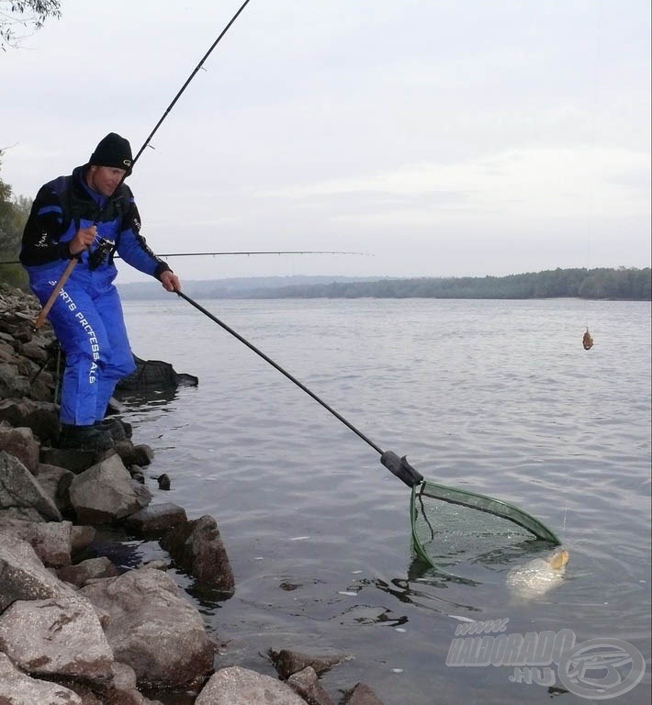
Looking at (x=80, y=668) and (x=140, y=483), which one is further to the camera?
(x=140, y=483)

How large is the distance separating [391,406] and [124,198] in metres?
7.47

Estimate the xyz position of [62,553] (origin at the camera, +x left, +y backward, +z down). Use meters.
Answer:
(1.52, -4.42, 1.16)

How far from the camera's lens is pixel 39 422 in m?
7.02

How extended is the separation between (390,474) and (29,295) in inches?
854

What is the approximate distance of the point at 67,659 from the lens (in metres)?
2.88

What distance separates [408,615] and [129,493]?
7.62 ft

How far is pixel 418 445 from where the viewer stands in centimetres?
952

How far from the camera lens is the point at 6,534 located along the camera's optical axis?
405cm

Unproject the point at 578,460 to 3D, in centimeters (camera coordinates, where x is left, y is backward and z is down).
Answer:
(-285, -866, 122)

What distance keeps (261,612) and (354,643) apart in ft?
1.98

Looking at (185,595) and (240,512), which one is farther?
(240,512)

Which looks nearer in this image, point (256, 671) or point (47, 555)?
point (256, 671)

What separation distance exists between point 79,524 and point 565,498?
14.2 feet

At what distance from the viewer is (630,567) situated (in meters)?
5.35

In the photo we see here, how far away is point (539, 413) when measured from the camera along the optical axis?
480 inches

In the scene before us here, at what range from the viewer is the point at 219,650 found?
3.85m

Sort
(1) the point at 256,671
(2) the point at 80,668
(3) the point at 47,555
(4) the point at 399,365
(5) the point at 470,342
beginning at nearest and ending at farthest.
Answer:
(2) the point at 80,668, (1) the point at 256,671, (3) the point at 47,555, (4) the point at 399,365, (5) the point at 470,342

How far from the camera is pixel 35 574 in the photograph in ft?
10.6

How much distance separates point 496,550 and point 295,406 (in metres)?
6.83

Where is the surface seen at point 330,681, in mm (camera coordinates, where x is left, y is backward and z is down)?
(-20, -3727, 1602)

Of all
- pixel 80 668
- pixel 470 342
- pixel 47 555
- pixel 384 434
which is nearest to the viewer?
pixel 80 668

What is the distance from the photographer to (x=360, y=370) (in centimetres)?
1891
